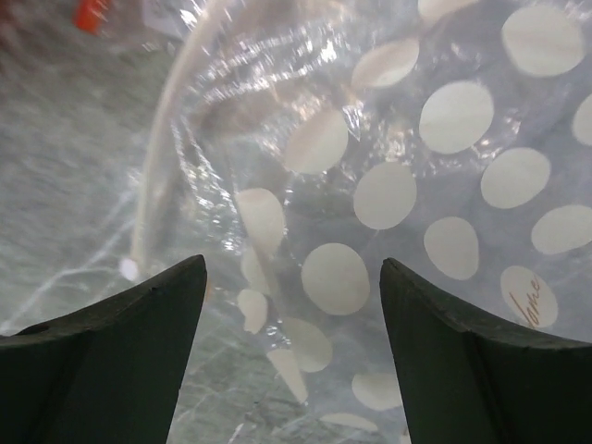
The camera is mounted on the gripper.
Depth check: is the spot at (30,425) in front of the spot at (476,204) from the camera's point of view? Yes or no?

yes

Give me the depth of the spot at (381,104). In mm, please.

144

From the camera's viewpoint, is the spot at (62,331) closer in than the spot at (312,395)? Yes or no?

yes

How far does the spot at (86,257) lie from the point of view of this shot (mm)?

246

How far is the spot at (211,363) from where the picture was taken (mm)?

251

